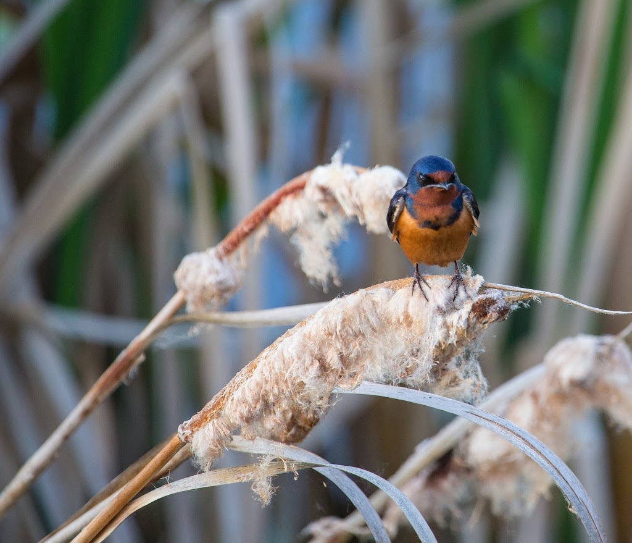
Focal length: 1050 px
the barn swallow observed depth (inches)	26.2
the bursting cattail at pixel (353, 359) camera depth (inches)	22.0
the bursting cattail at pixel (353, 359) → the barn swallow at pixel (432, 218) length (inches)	5.7
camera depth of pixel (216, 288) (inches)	25.9
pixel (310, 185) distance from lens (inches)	25.2
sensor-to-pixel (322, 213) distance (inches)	26.2
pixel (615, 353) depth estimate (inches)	27.1
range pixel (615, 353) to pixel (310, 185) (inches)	9.1
